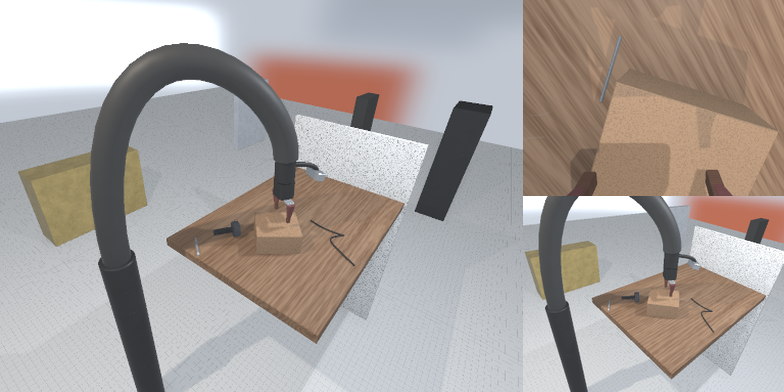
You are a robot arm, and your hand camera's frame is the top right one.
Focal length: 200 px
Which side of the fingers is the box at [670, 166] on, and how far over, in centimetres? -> 1.3 cm right
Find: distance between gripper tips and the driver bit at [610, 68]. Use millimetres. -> approx. 107 mm
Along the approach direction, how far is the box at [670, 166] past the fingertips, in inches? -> approx. 0.7 in
